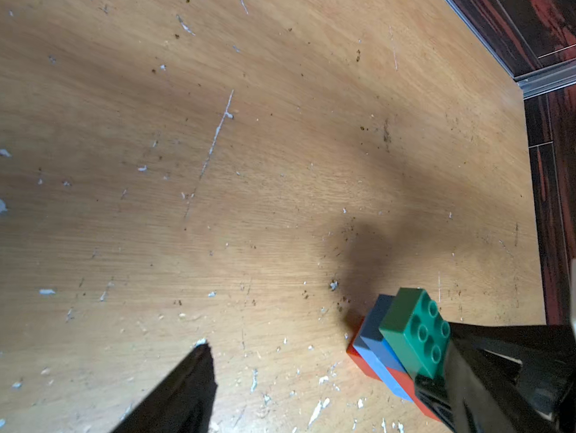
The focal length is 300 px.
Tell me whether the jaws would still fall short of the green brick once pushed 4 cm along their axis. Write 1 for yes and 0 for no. 1
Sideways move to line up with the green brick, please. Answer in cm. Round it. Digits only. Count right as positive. +5
